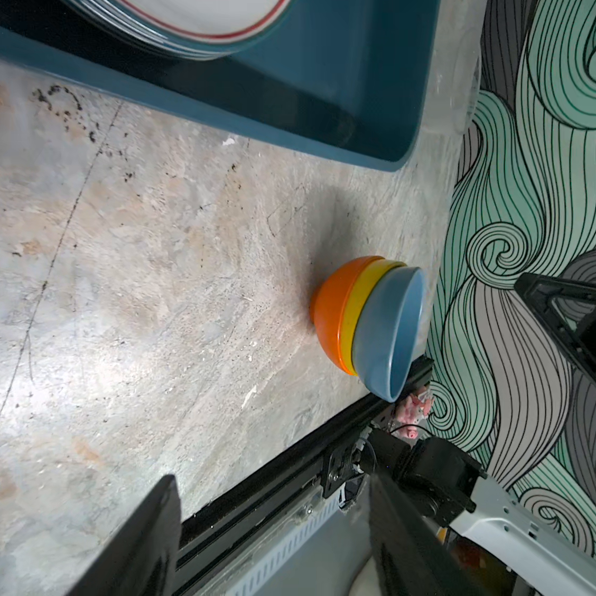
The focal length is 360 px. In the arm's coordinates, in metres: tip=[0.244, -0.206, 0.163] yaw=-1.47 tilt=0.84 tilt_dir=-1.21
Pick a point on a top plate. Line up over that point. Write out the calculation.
Top plate: at (215, 2)
Going straight down, the gripper lands at: (60, 332)
Error right in the image ≈ 0.084 m
Error up in the image ≈ 0.159 m
Image right, in the arm's axes = (cos(yaw), sin(yaw)) = (cos(-1.47), sin(-1.47)) = (0.101, -0.995)
Image up, in the arm's axes = (-sin(yaw), cos(yaw)) = (0.995, 0.101)
Move = error right · image right + error up · image up = 0.084 · (0.101, -0.995) + 0.159 · (0.995, 0.101) = (0.167, -0.068) m
New position = tip + move = (0.244, -0.206) + (0.167, -0.068) = (0.411, -0.274) m
Length of the move = √(0.167² + (-0.068)²) = 0.180 m
Lined up before moving (within 0.02 m)? 0.180 ≥ 0.02, so no
